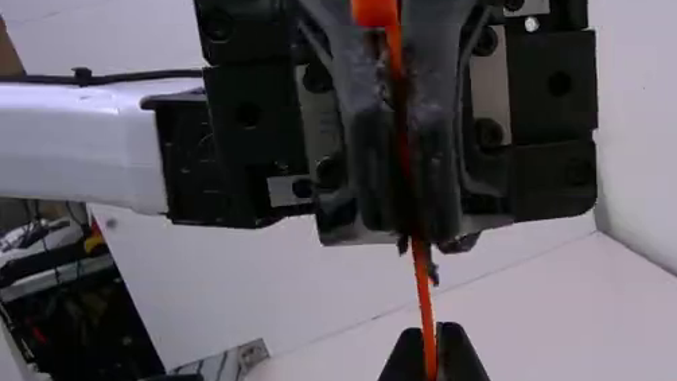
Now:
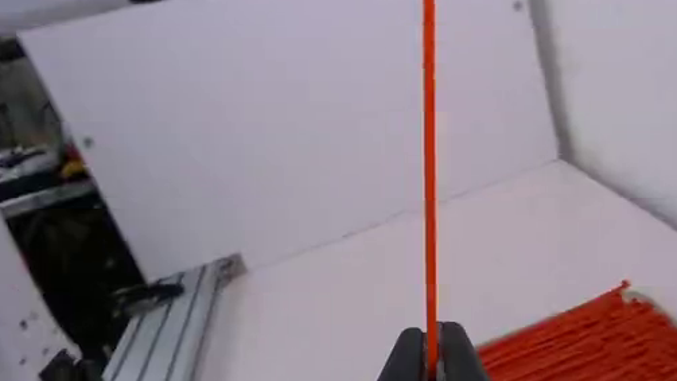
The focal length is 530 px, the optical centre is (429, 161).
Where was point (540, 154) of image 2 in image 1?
[578, 228]
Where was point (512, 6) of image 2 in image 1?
hidden
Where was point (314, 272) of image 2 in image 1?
[341, 360]
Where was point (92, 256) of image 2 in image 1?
[109, 332]
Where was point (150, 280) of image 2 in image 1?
[168, 369]
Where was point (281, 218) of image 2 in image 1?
[307, 300]
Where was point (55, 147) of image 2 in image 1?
[79, 220]
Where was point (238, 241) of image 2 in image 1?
[260, 326]
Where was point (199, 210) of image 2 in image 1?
[222, 293]
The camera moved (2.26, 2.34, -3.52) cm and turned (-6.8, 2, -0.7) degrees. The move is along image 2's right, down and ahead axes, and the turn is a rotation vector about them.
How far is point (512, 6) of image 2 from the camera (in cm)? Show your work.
In image 1: hidden, so can't triangulate
Depth by eye ≈ 91.6 cm
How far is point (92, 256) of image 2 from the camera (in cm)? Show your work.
In image 1: (109, 332)
Lens distortion: small
Without the rotation = (109, 332) rotated by (6.8, -2, 0.7) degrees = (92, 264)
Disparity in y = 264 − 256 = 8 px, too small to triangulate
Depth by eye ≈ 174.7 cm
